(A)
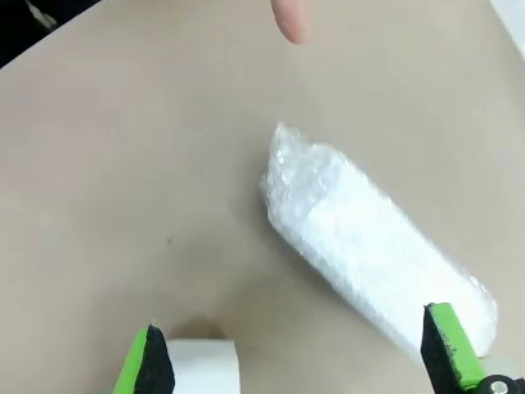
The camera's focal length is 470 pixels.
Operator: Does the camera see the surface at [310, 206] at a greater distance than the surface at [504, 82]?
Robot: no
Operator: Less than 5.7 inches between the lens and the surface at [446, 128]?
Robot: no
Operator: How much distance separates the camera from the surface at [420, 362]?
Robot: roughly 12.7 inches
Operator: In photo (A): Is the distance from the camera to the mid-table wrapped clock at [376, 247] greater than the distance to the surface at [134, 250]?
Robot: no
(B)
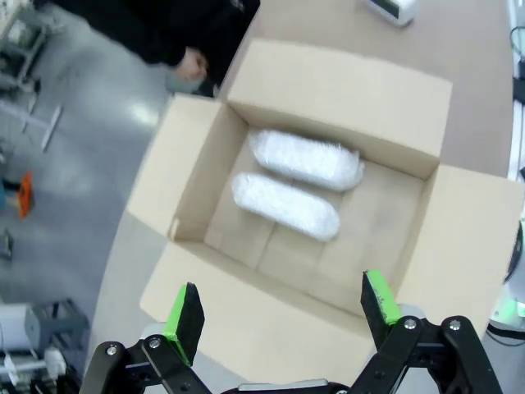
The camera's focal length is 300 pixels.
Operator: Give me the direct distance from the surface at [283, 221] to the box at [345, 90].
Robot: roughly 8.4 inches
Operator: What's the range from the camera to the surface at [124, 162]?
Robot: roughly 76.6 inches
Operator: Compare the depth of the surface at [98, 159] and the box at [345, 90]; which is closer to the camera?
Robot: the box at [345, 90]
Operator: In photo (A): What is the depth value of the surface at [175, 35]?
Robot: roughly 12.5 inches
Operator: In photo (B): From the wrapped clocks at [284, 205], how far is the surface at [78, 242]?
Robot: roughly 84.9 inches
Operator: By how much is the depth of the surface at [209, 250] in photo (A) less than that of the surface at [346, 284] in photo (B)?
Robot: 5.7 inches
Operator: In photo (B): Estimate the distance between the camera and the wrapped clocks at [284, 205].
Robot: roughly 17.3 inches
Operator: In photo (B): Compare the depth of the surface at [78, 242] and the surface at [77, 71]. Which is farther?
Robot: the surface at [77, 71]
